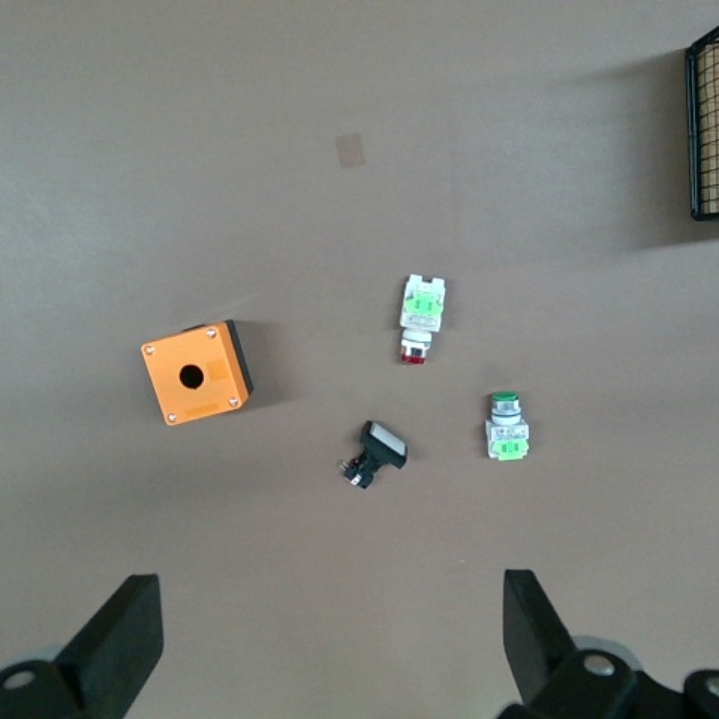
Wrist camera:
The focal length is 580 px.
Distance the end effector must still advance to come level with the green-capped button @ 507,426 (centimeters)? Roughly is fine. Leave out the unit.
40
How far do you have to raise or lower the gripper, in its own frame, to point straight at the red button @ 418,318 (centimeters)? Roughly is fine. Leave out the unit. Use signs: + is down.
-7
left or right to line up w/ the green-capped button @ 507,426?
right
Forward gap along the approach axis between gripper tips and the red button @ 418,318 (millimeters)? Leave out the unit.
391
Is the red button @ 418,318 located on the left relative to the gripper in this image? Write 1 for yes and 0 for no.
0
